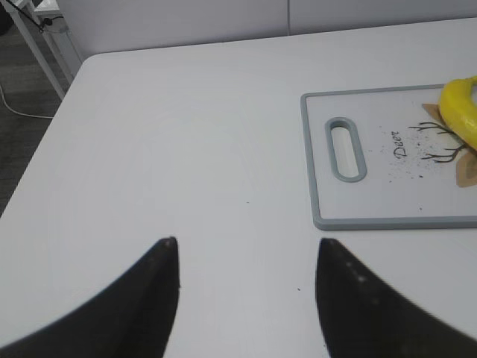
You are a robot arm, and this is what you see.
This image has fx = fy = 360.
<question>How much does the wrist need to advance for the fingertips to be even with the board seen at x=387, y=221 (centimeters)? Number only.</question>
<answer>24</answer>
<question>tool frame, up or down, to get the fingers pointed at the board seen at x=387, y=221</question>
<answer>down</answer>
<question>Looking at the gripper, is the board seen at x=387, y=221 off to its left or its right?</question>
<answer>right</answer>
